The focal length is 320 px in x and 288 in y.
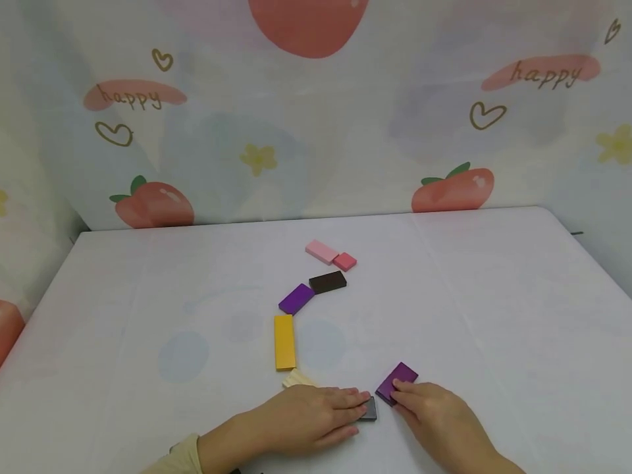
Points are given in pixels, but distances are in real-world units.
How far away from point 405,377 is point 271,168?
0.420 metres

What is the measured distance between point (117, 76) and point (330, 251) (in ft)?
1.498

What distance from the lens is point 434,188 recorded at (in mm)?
649

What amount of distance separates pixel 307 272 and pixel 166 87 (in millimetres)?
395

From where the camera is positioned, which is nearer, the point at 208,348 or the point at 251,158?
the point at 208,348

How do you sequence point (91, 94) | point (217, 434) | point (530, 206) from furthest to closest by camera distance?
point (530, 206), point (91, 94), point (217, 434)

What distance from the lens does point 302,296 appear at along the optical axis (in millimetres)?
537

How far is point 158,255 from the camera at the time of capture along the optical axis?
2.037 feet

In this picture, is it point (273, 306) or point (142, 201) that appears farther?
point (142, 201)

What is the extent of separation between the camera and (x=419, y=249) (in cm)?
62.2

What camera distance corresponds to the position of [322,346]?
0.478 metres

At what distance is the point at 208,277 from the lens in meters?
0.575

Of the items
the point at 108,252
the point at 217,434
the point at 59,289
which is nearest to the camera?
the point at 217,434

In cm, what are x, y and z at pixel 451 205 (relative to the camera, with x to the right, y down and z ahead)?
(28.1, -7.2, 69.0)

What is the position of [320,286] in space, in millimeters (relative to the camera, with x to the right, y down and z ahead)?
(7, 96, 553)

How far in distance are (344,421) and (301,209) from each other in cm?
42.3

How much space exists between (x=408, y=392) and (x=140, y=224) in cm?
60.5

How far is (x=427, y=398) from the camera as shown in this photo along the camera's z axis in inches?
14.13

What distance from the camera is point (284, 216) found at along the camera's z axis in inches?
26.60

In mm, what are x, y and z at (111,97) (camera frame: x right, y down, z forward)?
(-308, -234, 457)

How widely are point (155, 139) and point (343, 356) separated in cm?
49.5

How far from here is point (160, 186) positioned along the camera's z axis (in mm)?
608

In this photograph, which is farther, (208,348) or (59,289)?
(59,289)
